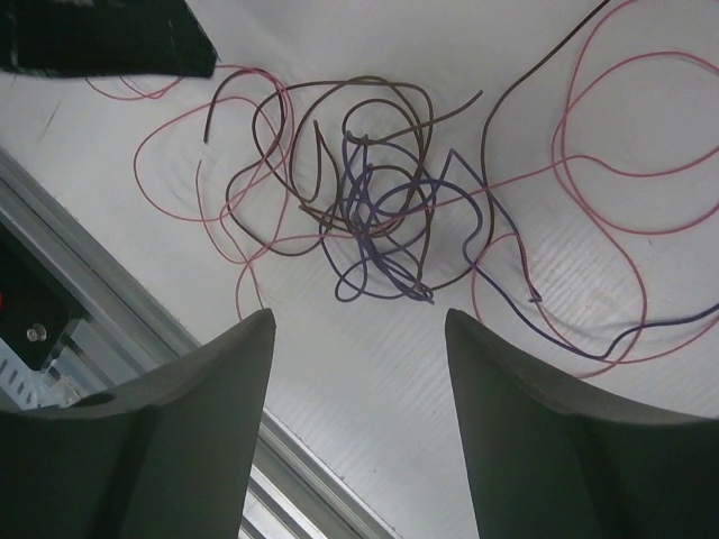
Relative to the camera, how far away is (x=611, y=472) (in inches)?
2.09

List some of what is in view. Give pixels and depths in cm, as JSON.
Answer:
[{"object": "knot", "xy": [373, 215], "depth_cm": 24.6}]

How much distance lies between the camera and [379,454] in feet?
0.881

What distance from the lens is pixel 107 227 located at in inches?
11.86

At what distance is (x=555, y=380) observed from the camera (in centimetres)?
8.7

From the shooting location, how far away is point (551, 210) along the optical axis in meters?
0.219

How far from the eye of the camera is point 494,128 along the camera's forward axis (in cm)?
22.1

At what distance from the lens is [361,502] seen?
27.8cm

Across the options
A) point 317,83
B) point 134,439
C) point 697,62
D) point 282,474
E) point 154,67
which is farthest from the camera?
point 282,474

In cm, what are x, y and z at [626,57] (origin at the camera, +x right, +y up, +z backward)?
(12.2, 10.0, -20.0)

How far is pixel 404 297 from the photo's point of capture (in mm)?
248

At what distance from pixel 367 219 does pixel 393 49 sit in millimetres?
90

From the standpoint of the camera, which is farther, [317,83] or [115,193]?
[115,193]

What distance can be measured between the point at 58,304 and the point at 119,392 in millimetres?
291

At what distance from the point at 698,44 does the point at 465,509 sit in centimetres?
26.4

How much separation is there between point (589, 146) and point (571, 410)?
0.595 ft

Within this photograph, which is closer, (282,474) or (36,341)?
(282,474)

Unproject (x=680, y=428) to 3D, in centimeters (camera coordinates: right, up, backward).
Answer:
(3.1, -1.5, -4.2)
